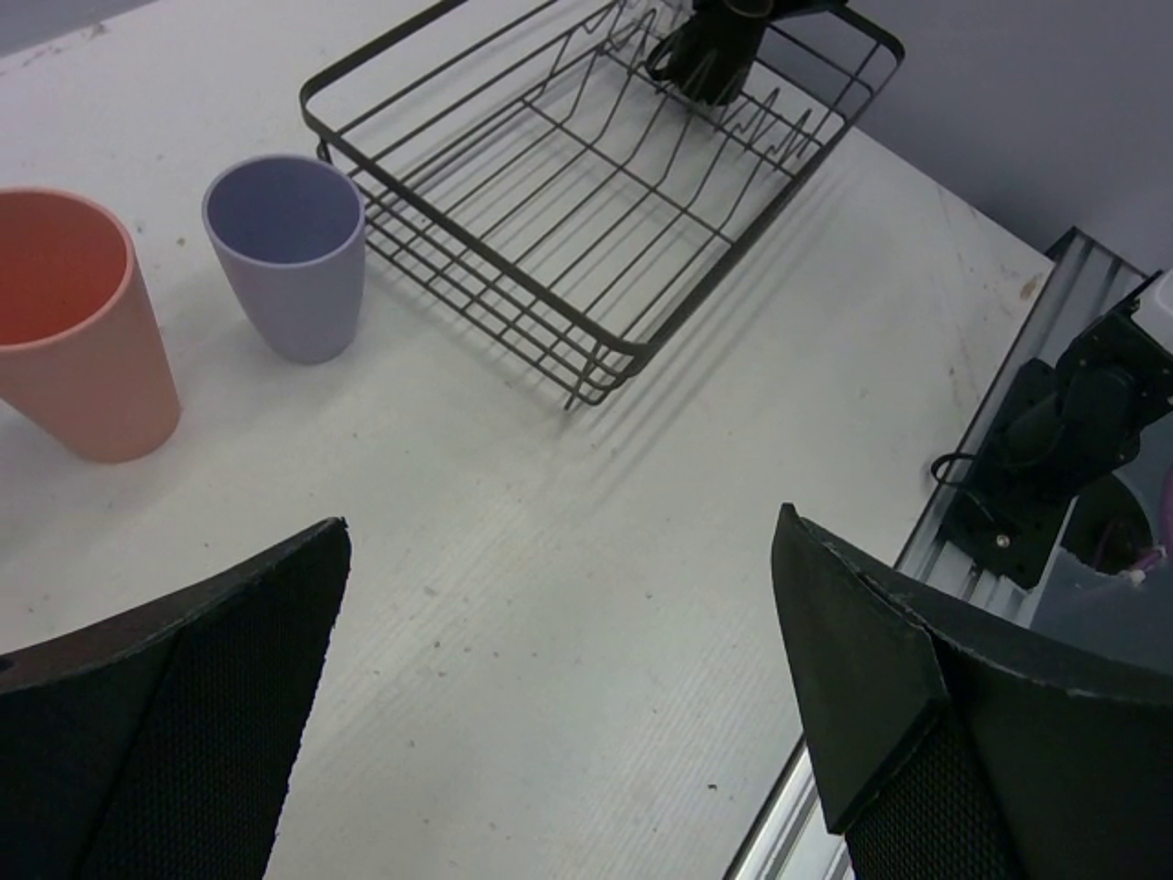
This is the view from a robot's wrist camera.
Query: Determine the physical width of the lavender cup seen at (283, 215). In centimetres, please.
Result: approx. 6.9 centimetres
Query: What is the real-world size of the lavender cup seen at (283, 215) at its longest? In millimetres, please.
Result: approx. 111 millimetres
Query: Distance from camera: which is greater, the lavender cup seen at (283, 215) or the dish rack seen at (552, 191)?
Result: the dish rack
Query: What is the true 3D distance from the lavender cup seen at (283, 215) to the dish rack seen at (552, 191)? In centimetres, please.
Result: approx. 21.6 centimetres
